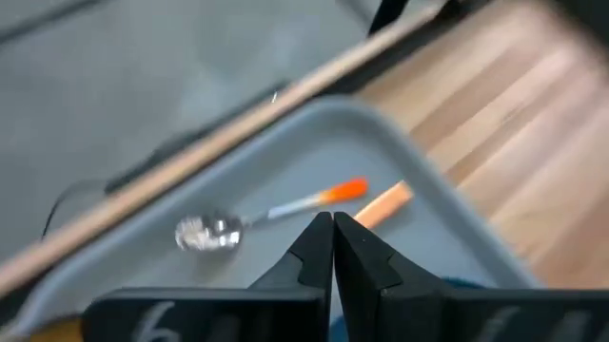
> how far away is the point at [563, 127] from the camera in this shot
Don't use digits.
Thirty-five centimetres
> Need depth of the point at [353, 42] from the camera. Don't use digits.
One hundred thirty-one centimetres
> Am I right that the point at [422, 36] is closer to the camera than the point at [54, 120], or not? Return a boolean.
True
